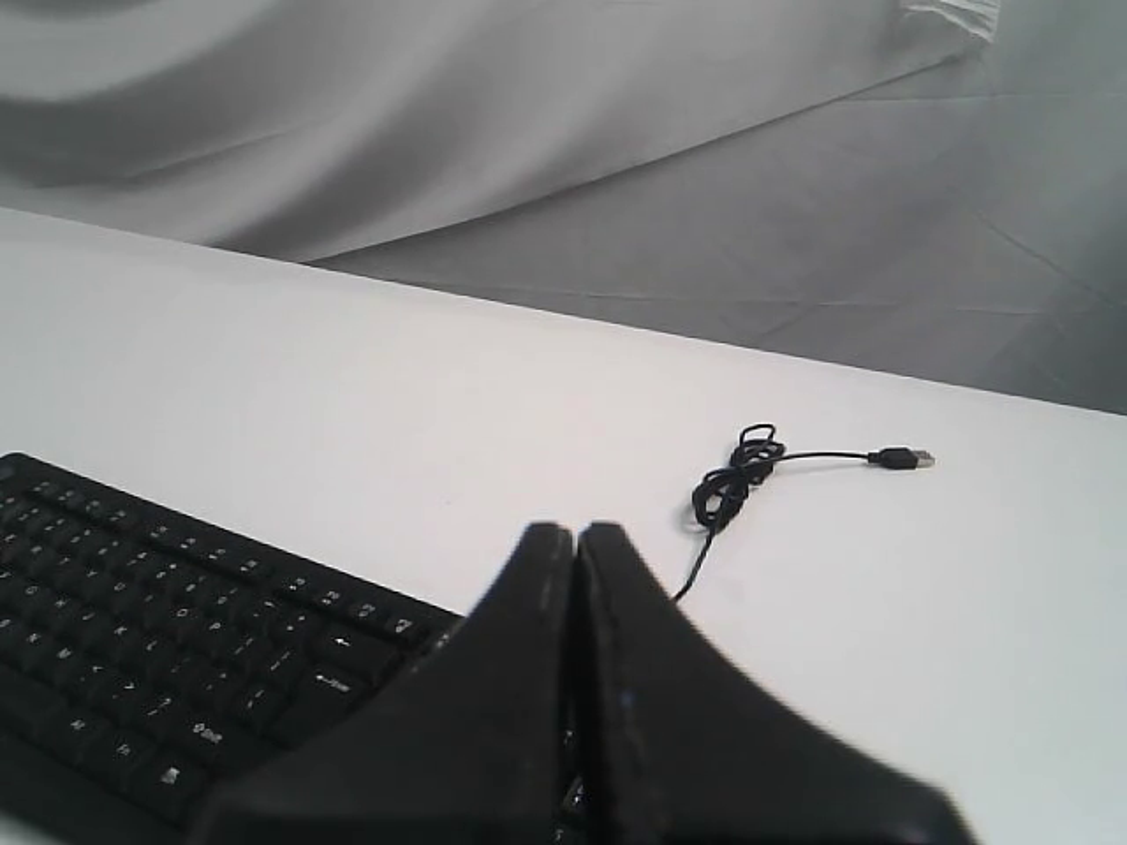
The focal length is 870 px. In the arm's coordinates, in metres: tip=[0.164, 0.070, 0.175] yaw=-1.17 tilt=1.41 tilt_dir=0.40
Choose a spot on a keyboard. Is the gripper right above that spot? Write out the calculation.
Keyboard: at (159, 652)
Going straight down, the gripper lands: below the picture
Gap right in the picture ~ -0.160 m
Gap up in the picture ~ 0.168 m
Picture right, in the arm's axes = (cos(yaw), sin(yaw)) = (cos(-1.17), sin(-1.17)) = (0.390, -0.921)
Picture up, in the arm's axes = (-sin(yaw), cos(yaw)) = (0.921, 0.390)
Move = gap right * picture right + gap up * picture up = -0.160 * (0.390, -0.921) + 0.168 * (0.921, 0.390) = (0.092, 0.213) m
Target = tip + move = (0.164, 0.070) + (0.092, 0.213) = (0.256, 0.283) m
Distance to move = sqrt(0.092**2 + 0.213**2) = 0.232 m
Lined up (within 0.02 m)? 0.232 >= 0.02, so no
